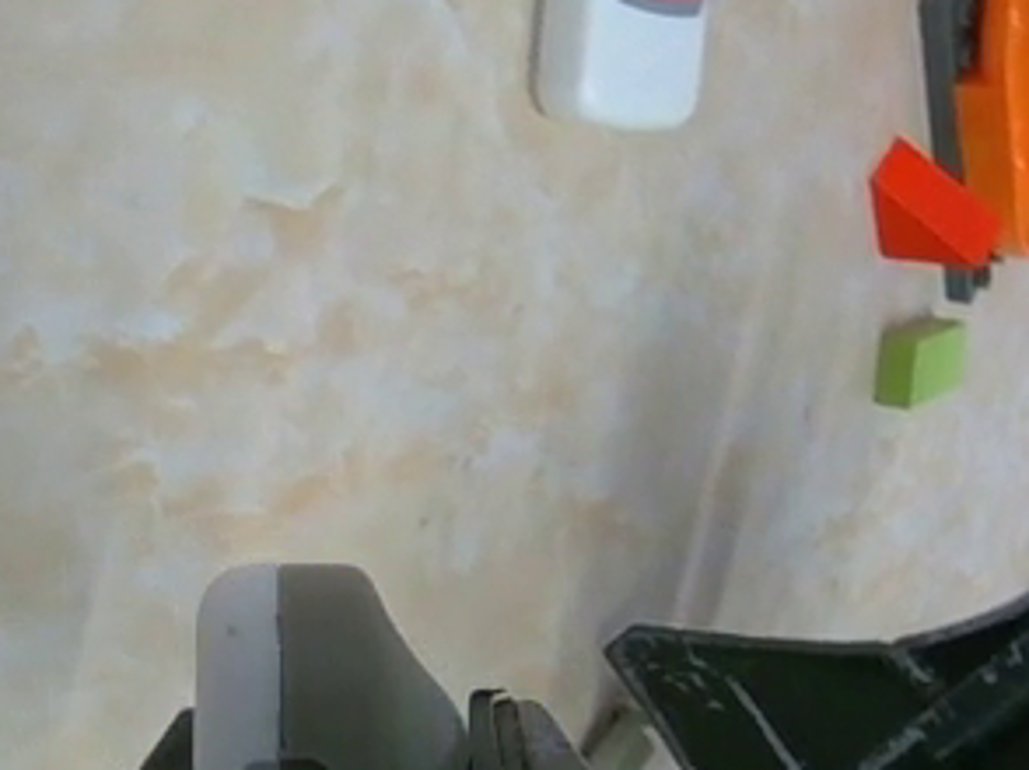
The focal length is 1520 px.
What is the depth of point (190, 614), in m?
0.297
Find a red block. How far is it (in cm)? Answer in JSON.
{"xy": [939, 229], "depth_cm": 50.9}
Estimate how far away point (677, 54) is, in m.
0.361
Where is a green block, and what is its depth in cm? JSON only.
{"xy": [918, 376], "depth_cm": 54.5}
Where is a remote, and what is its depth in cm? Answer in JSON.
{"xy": [621, 54], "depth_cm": 34.3}
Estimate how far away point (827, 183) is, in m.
0.479
